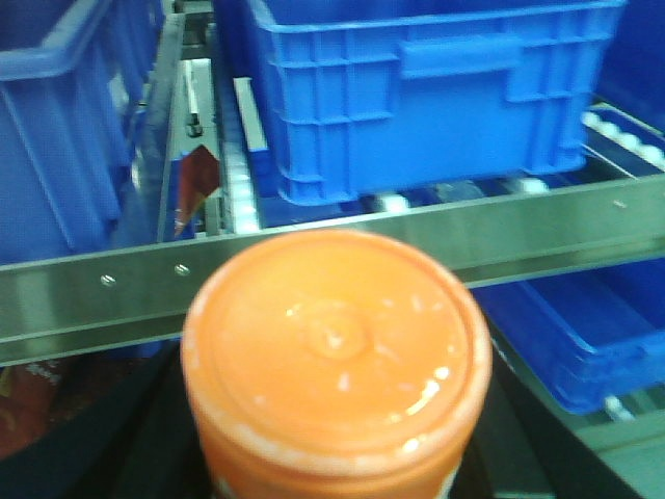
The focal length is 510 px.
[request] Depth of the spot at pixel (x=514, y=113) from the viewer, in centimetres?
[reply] The spot at pixel (x=514, y=113) sits about 48.6 cm away.
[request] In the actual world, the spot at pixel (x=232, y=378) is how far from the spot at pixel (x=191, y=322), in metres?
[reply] I get 0.014 m.
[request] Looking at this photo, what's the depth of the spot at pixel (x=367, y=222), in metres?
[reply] Somewhere near 0.448 m.
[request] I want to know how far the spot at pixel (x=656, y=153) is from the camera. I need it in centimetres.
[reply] Depth: 55.2 cm.
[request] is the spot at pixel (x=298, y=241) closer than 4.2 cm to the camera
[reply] no
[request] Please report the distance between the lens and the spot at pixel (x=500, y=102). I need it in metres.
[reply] The spot at pixel (x=500, y=102) sits about 0.475 m away.
